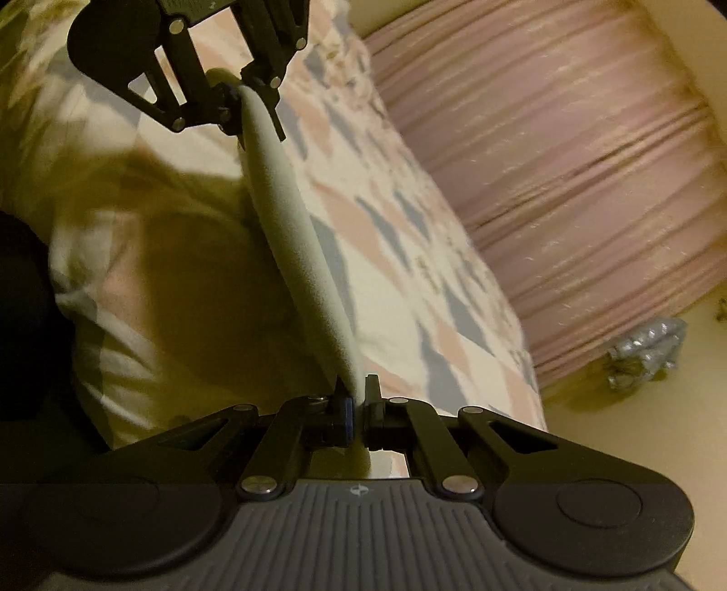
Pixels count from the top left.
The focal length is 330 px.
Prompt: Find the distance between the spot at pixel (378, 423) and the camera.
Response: 0.097 m

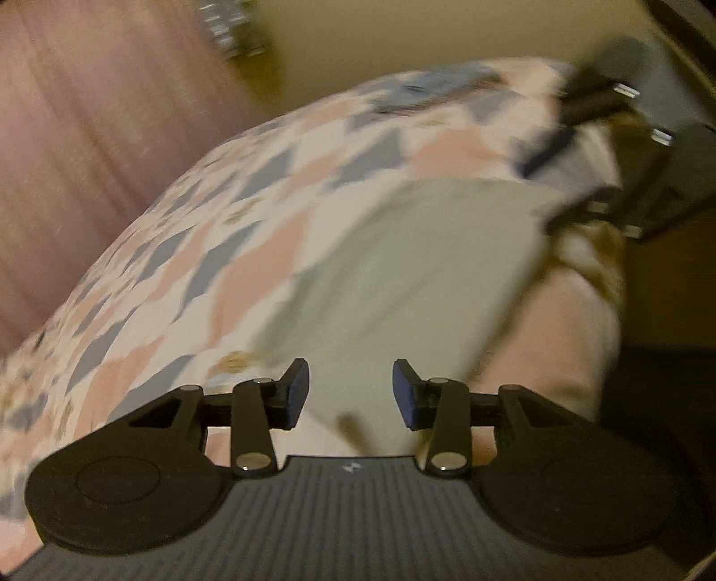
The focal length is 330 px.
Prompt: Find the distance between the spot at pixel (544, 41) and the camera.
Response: 1.065 m

